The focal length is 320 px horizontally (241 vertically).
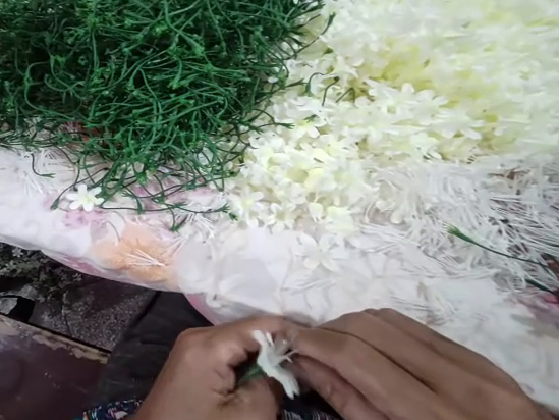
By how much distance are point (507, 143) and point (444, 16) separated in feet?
0.440

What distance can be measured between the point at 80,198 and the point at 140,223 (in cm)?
5.9

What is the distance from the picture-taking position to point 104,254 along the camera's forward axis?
0.237m

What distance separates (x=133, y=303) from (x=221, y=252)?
0.859m

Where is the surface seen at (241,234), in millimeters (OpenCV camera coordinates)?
(-29, 25, 270)

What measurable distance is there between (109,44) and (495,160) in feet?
1.014

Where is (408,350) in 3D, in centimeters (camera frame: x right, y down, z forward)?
(4.5, 7.3, 18.2)

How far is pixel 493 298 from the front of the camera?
0.980ft

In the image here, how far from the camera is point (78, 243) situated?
23.4 centimetres

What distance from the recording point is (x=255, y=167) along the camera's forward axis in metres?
0.266

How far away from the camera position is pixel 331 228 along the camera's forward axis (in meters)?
0.281

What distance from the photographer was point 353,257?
28.6 centimetres

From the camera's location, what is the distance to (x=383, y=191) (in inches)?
11.79

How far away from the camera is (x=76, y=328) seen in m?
0.910

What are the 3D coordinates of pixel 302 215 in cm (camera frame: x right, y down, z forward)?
(1.5, 0.4, 29.2)

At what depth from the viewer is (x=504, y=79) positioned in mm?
300
